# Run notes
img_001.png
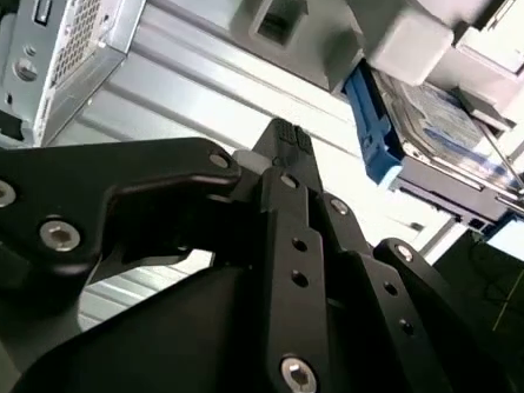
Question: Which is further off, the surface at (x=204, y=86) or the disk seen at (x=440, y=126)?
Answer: surface at (x=204, y=86)

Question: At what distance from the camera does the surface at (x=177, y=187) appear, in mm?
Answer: 101

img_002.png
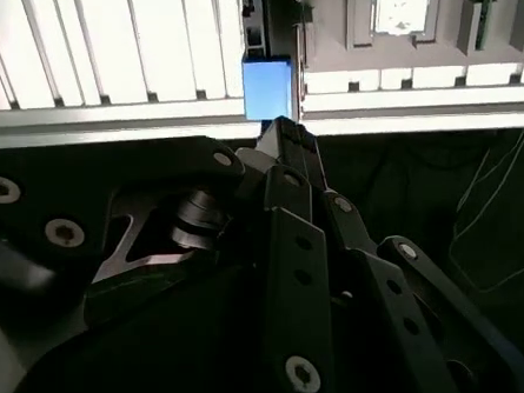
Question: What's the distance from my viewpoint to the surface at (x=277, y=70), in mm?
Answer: 191

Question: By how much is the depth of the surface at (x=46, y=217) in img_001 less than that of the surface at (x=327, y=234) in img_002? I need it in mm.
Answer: 44

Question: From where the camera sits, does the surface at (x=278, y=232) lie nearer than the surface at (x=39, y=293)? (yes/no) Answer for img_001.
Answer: no

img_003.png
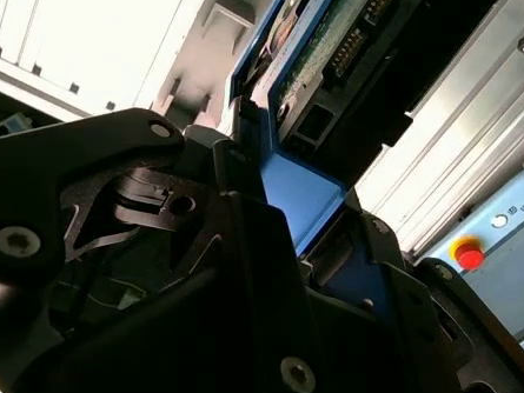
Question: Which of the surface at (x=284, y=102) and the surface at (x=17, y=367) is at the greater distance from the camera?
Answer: surface at (x=284, y=102)

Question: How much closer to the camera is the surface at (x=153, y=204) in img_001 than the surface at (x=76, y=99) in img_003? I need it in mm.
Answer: 377

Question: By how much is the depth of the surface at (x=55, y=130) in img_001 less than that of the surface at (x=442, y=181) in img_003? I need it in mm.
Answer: 296

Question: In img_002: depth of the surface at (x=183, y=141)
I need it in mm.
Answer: 113

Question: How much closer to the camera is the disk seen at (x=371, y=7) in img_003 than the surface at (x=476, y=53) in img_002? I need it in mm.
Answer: 214

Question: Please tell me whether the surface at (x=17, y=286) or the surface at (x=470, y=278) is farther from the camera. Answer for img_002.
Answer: surface at (x=470, y=278)

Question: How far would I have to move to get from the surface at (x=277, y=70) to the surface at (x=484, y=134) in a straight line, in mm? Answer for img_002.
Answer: 1252

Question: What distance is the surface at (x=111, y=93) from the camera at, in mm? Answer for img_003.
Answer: 473

